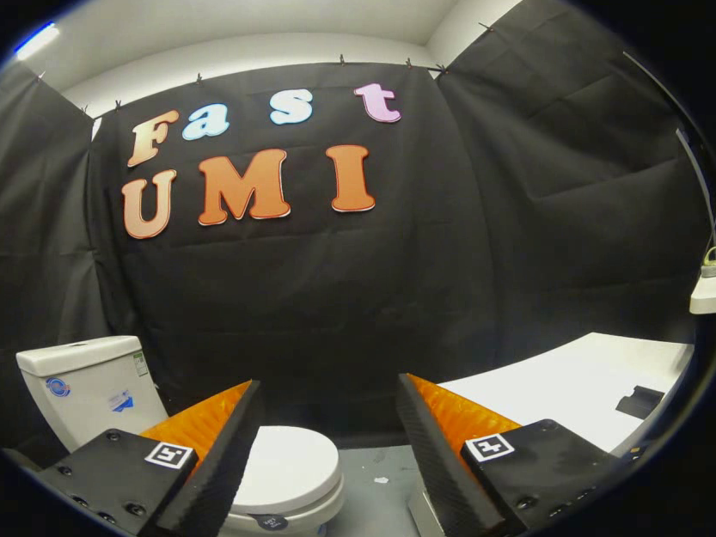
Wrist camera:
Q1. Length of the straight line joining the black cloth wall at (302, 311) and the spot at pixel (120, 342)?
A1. ~76.1cm

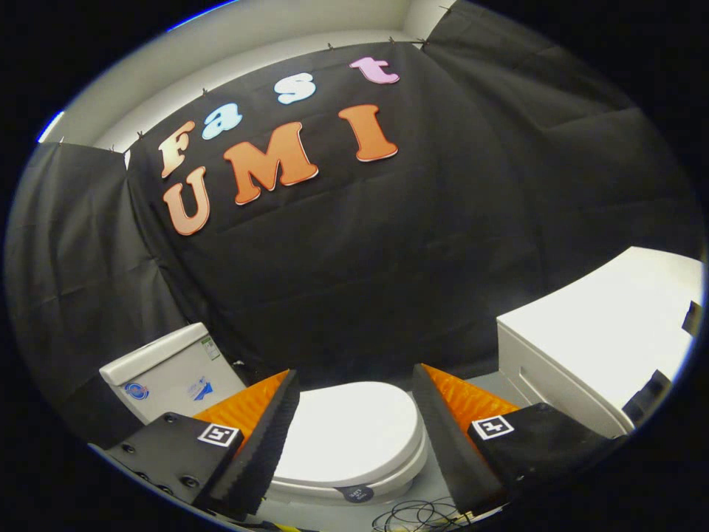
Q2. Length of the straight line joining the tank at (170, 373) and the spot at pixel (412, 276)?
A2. ~102.9cm

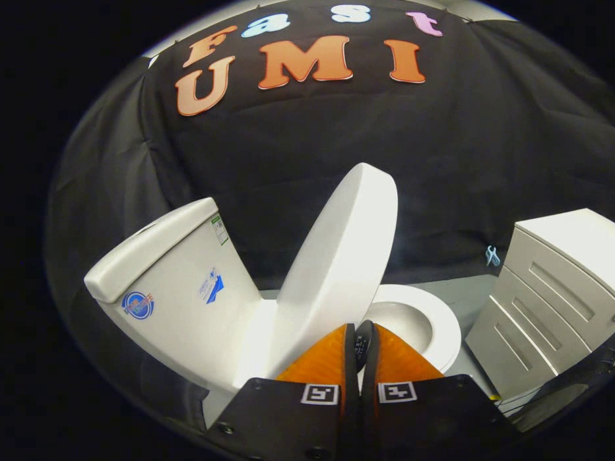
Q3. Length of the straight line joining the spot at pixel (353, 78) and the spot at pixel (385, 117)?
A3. ~28.0cm

